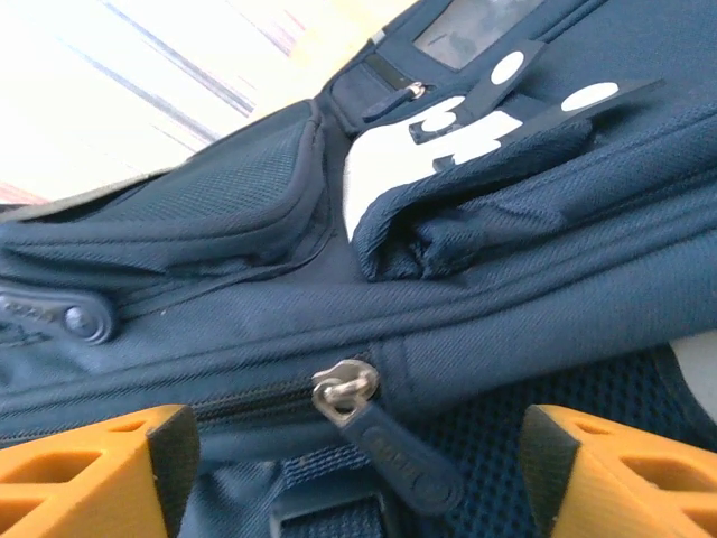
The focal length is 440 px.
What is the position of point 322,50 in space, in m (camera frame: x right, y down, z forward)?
(-0.049, -0.278, 0.559)

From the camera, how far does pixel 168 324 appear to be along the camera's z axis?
110mm

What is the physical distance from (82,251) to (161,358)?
0.032m

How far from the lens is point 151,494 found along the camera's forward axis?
7.6cm

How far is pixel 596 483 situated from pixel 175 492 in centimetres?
7.6

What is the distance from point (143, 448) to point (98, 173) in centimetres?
71.8

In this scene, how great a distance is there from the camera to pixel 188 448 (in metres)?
0.091

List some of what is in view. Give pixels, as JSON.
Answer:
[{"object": "backpack", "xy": [561, 280]}]

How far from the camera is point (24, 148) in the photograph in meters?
0.613

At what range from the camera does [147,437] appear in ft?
0.247

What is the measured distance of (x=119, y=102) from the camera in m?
0.633

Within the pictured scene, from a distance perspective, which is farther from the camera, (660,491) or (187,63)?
(187,63)

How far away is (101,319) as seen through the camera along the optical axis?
0.359ft

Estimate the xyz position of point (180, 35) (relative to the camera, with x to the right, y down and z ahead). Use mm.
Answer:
(-258, -335, 624)

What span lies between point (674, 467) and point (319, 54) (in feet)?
1.926

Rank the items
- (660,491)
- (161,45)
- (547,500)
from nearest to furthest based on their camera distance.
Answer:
1. (660,491)
2. (547,500)
3. (161,45)

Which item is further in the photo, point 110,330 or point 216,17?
point 216,17

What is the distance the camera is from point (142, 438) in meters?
0.075
